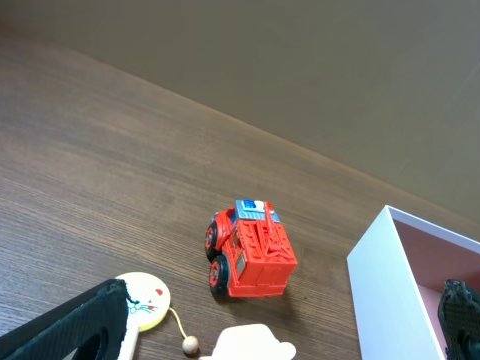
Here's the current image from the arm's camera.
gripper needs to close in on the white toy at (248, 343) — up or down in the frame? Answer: down
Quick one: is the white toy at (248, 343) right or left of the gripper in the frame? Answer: left
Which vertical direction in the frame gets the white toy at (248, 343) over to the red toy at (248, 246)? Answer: up
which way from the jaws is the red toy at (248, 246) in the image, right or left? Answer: left
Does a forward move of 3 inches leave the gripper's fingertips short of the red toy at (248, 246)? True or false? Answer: True
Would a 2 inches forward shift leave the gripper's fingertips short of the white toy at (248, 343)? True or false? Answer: True
